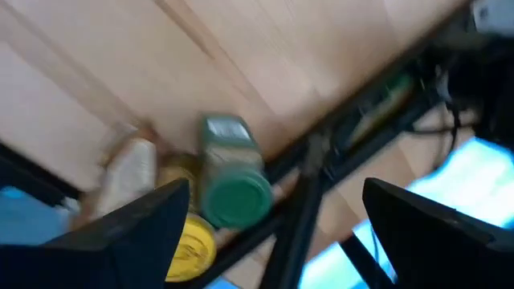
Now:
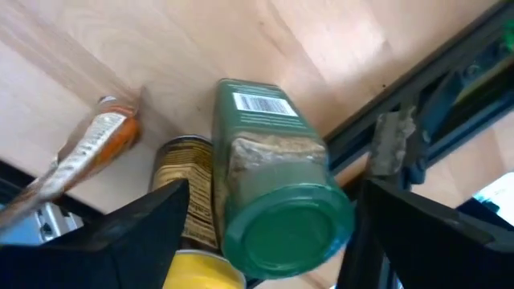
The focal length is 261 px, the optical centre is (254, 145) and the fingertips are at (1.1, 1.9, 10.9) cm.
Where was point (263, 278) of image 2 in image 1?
[224, 227]
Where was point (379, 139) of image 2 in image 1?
[308, 153]
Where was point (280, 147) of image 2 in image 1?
[234, 153]
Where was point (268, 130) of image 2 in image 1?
[229, 145]
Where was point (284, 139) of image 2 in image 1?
[237, 150]
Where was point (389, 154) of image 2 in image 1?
[313, 161]
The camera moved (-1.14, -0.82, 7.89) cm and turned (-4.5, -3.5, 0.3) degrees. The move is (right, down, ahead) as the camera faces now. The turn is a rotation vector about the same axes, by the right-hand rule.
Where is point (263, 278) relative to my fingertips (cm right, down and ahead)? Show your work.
In image 1: (224, 227)
Lens distortion: small
With the camera's turn undone = (224, 227) rotated by (4.5, 3.5, -0.3) degrees = (241, 205)
Shift in y = 205 − 278 = -73 px
Pixels from centre = 205 − 145 = 60 px
Depth = (focal length × move down − pixels from centre × move ahead) / shift = (261 × (-0.82) − 60 × 7.89) / (-73) = (-214.02 − 473.4) / (-73) = -687.42 / (-73) = 9.4 cm
Right of the camera = (x − centre x) × depth / focal length = (263 − 254) × 9.4 / 261 = 0.3 cm
Down from the camera = (y − centre y) × depth / focal length = (278 − 145) × 9.4 / 261 = 4.8 cm
From the fingertips = (right, down, depth) − fingertips = (0.3, 4.8, 9.4) − (1.1, 1.9, 10.9) = (-0.8, 2.9, -1.5) cm
Between the fingers? no
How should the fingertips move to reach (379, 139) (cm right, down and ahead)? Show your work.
In image 1: (308, 153)
Lens distortion: small
With the camera's turn undone = (308, 153) rotated by (4.5, 3.5, -0.3) degrees = (325, 132)
Shift in x = 325 − 379 = -54 px
Pixels from centre = 325 − 254 = 71 px
Depth = (focal length × move right − pixels from centre × move ahead) / shift = (261 × (-1.14) − 71 × 7.89) / (-54) = (-297.54 − 560.19) / (-54) = -857.73 / (-54) = 15.9 cm
Right of the camera = (x − centre x) × depth / focal length = (379 − 254) × 15.9 / 261 = 7.6 cm
Down from the camera = (y − centre y) × depth / focal length = (139 − 145) × 15.9 / 261 = -0.4 cm
From the fingertips = (right, down, depth) − fingertips = (7.6, -0.4, 15.9) − (1.1, 1.9, 10.9) = (6.5, -2.3, 5.0) cm
Between the fingers? no
